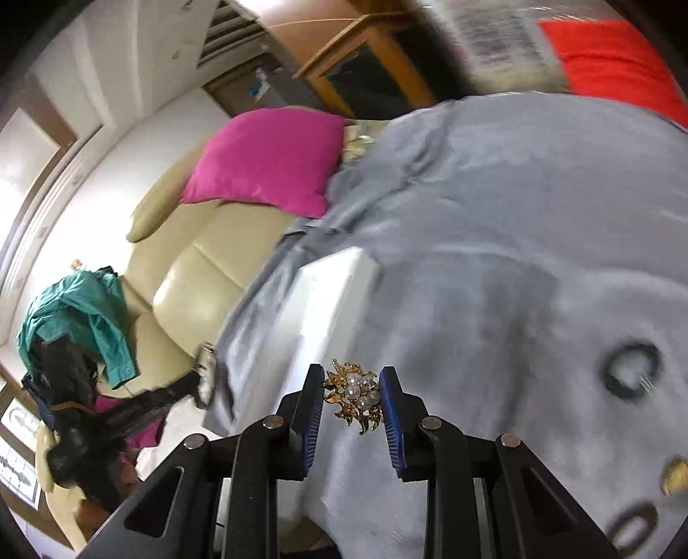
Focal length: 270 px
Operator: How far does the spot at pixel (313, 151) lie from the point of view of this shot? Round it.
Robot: 0.56 m
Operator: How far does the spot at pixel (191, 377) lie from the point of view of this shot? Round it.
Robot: 0.21 m
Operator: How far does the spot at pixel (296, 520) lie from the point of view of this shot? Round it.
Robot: 0.21 m
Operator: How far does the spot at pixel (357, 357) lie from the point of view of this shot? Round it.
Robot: 0.29 m
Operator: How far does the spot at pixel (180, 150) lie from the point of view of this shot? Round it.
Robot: 2.88 m
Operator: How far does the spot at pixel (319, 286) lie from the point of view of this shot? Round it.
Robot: 0.40 m
